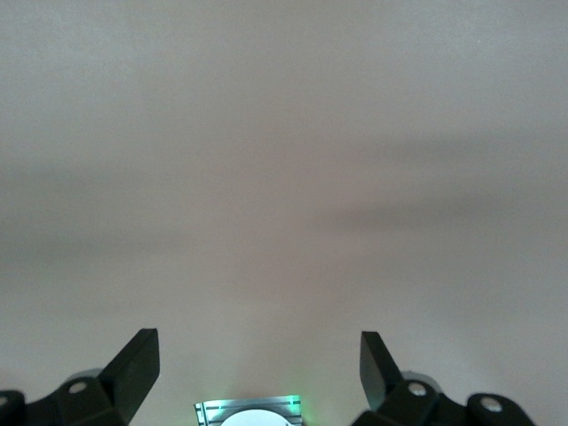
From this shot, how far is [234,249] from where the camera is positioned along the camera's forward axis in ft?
1.706

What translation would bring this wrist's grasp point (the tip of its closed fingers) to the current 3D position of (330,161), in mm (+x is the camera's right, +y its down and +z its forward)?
(72, -132, 313)

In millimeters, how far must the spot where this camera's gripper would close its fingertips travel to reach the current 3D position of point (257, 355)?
473

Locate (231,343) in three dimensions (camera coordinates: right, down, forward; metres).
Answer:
(-0.094, 0.222, 0.586)

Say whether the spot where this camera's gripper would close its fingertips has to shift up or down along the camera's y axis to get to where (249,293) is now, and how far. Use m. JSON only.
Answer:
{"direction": "down", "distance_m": 0.066}

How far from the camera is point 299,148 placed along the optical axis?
468 millimetres

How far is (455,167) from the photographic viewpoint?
48.8 cm

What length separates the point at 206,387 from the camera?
2.034 ft

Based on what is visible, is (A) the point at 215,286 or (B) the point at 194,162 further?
(A) the point at 215,286

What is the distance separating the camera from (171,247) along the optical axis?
1.685ft

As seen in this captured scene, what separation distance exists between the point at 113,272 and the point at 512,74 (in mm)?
629

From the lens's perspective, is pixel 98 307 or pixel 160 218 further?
pixel 98 307

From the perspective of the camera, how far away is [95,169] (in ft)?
1.529

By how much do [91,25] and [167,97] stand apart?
4.48 inches

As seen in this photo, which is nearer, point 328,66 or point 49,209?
point 328,66

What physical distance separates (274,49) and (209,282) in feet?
1.146

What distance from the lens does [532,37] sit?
0.430 metres

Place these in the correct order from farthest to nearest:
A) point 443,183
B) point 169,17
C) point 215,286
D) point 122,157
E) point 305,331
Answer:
point 305,331 → point 215,286 → point 443,183 → point 122,157 → point 169,17

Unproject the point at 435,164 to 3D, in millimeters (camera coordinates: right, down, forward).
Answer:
(211, -71, 485)

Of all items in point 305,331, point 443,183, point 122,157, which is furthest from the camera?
point 305,331

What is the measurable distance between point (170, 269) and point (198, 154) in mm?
186

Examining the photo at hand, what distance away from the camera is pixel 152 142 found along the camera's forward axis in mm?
456

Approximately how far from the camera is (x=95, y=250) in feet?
1.675

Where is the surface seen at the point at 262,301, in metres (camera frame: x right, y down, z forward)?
(-0.039, 0.141, 0.556)

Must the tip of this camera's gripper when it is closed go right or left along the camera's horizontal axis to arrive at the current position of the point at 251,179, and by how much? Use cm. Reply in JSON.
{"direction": "left", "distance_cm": 3.8}

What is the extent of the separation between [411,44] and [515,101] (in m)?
0.166

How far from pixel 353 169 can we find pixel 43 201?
1.436ft
